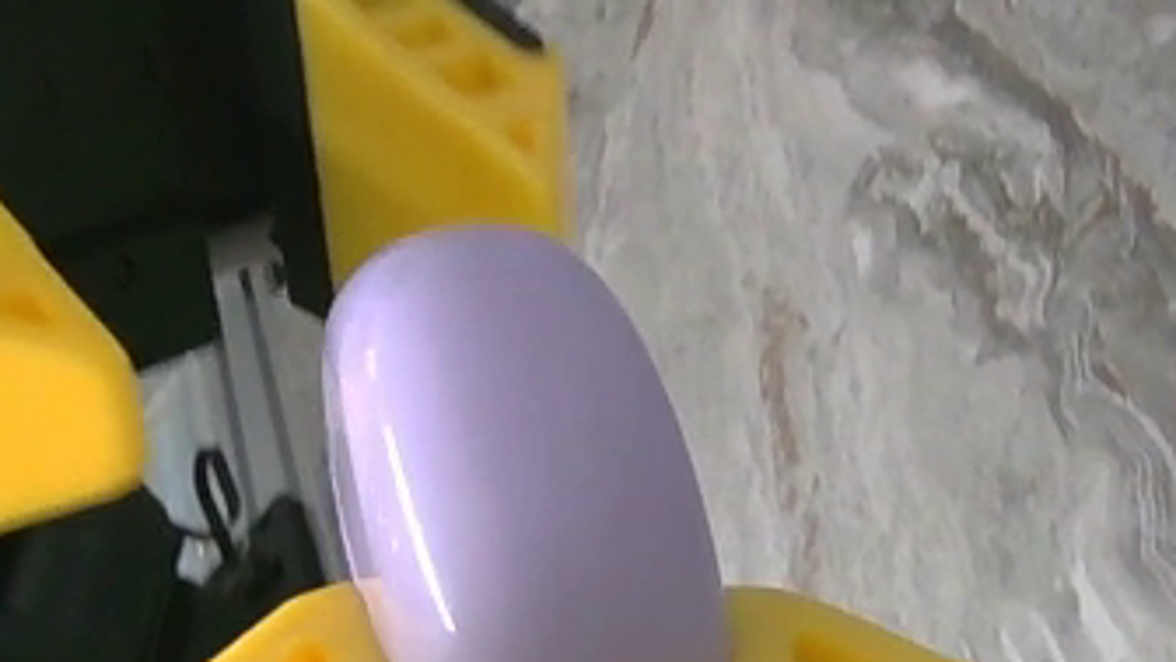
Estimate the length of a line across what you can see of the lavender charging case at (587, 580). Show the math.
Real size ≈ 2.0 cm
Endpoints: (376, 633), (712, 550)
Size in pixels = √((712 − 376)² + (633 − 550)²) = 346 px
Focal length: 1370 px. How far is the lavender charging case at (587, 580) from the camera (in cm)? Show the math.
Distance = focal length × real size ÷ size in pixels = 1370 × 2.0 ÷ 346 = 7.9 cm
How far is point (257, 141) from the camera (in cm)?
21.5
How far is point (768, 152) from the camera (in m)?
0.52
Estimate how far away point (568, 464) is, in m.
0.08
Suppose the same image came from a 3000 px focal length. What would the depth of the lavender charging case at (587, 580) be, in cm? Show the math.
Distance = focal length × real size ÷ size in pixels = 3000 × 2.0 ÷ 346 = 17.3 cm
